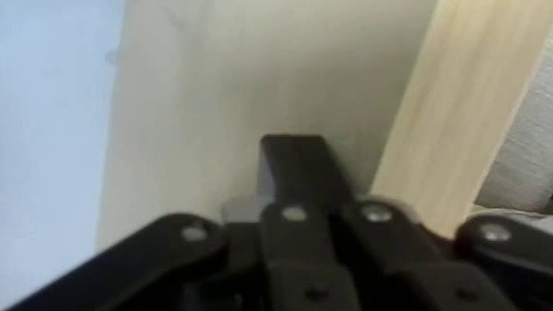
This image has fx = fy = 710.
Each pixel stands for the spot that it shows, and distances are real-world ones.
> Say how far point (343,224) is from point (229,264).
Just about 2.2cm.
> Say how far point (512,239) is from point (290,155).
Just about 4.9cm.
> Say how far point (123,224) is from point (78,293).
Just about 23.8cm.
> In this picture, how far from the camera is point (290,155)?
15.8cm.
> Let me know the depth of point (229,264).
About 12.4cm.
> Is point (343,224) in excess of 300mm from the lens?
no
